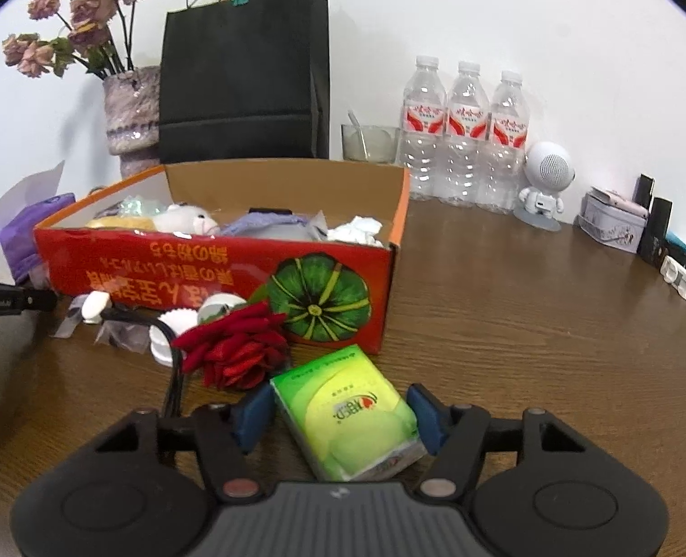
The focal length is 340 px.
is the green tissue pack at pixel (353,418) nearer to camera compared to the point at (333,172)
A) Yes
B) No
A) Yes
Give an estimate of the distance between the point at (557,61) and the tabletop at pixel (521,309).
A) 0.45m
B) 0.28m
A) 0.45m
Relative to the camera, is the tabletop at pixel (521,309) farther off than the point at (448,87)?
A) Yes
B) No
B) No
